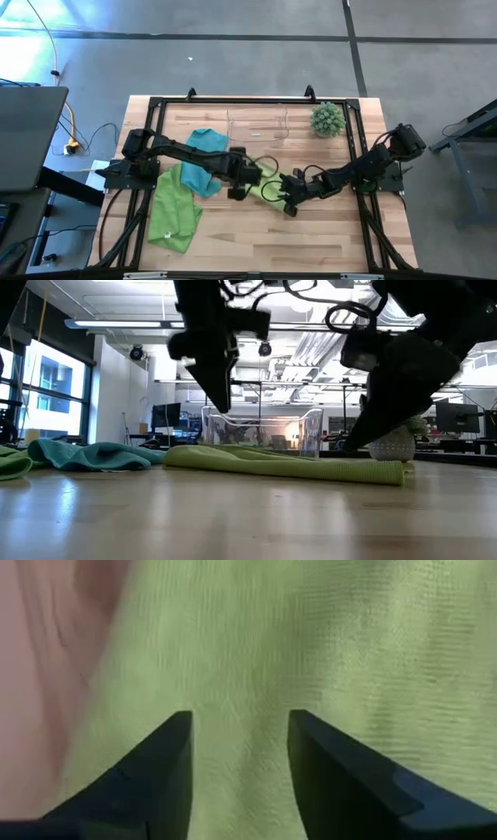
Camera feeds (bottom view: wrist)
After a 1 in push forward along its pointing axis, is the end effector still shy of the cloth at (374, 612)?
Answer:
yes
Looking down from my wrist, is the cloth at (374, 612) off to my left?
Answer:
no
